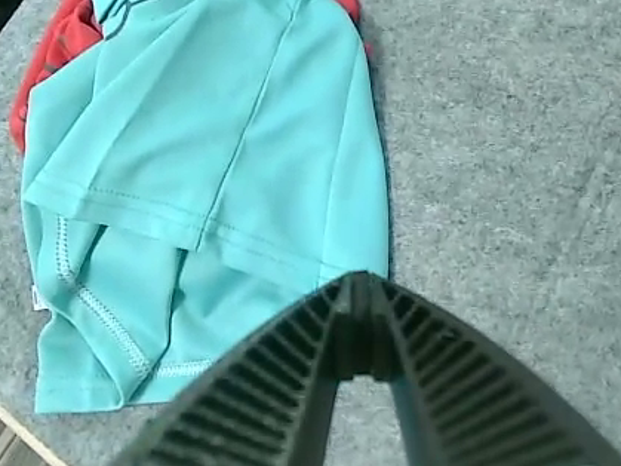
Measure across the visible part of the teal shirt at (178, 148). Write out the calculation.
Physical size ≈ 17.2 cm
Edge pixels: (23, 162), (379, 130)
Size in the image = √((379 - 23)² + (162 - 130)²) = 357 px
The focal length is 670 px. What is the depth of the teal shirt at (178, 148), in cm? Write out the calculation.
Depth = focal length · physical size / size in the image = 670 · 17.2 / 357 = 32.3 cm
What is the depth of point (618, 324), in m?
0.283
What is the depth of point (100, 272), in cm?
32.7
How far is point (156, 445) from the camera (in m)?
0.086
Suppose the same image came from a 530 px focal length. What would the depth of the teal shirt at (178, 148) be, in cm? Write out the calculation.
Depth = focal length · physical size / size in the image = 530 · 17.2 / 357 = 25.5 cm
